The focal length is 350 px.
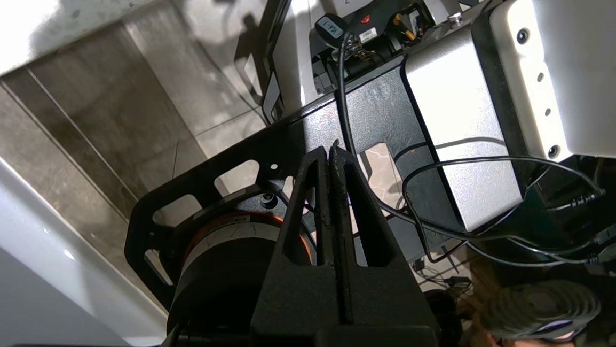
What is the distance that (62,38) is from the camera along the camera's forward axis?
14.6 centimetres

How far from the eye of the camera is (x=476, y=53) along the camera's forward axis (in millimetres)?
233

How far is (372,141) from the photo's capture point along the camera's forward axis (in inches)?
9.73

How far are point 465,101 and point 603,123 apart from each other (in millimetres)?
90

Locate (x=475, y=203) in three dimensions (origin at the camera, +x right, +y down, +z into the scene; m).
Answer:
(0.124, 0.022, 0.261)

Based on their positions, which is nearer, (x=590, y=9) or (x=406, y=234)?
(x=590, y=9)

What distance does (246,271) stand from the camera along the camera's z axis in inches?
6.87

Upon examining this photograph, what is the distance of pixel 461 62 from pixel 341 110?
85 mm

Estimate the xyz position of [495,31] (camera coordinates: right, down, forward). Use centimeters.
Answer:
(12.9, -9.8, 24.2)

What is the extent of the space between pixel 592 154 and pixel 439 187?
114 mm

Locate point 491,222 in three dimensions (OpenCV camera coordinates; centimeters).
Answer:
(14.1, 3.7, 26.9)

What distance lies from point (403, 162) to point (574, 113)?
4.93 inches

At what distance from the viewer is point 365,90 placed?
23.5 cm

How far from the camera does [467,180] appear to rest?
10.01 inches

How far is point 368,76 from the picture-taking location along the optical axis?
0.234m

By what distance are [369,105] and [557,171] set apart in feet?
0.556

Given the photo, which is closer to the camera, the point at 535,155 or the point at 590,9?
the point at 590,9

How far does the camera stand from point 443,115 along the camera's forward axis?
238mm

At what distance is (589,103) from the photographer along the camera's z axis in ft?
0.772

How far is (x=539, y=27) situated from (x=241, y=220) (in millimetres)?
237
